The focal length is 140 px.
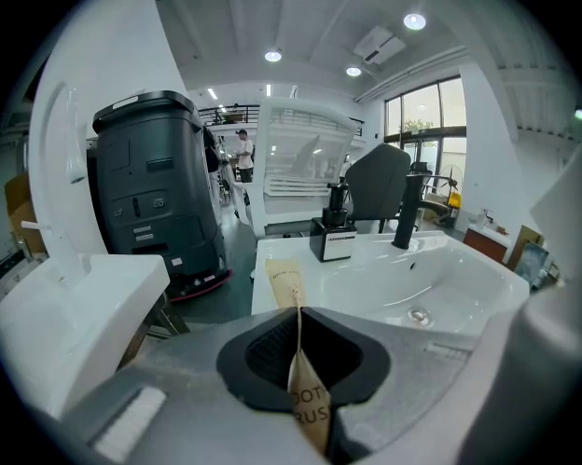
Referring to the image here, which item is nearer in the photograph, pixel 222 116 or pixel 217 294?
pixel 217 294

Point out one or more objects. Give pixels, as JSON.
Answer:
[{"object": "packet", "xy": [283, 280]}]

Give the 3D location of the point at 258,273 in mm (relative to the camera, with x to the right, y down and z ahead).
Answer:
(-50, 63, 209)

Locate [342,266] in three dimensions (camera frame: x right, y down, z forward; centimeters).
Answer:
(8.9, 6.0, 23.1)

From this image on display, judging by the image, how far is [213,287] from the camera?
2.238 ft

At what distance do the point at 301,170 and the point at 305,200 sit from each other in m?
0.139

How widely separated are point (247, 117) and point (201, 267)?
5825mm

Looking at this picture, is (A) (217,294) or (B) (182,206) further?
(A) (217,294)

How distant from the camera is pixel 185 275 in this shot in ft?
1.993

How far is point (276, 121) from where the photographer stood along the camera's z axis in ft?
1.370

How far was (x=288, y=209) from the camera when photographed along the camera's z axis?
60.6 centimetres

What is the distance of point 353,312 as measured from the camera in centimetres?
15.0

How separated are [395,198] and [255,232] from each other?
2.571ft

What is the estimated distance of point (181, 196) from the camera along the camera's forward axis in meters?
0.525

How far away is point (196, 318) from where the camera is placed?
0.547 metres

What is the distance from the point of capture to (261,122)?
407mm

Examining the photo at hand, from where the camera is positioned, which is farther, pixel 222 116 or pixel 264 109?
pixel 222 116

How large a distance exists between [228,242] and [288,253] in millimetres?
1245
